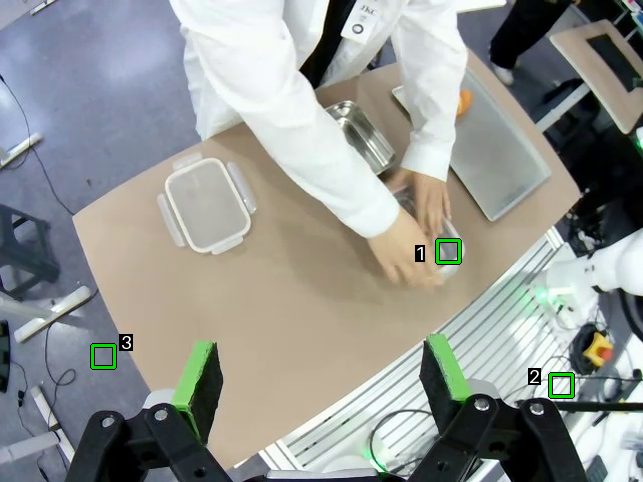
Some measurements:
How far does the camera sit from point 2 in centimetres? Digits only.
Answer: 86.3
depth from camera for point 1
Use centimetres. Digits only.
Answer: 73.4
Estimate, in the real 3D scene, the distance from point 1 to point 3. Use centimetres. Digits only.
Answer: 149.4
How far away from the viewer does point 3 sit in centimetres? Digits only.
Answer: 139.0
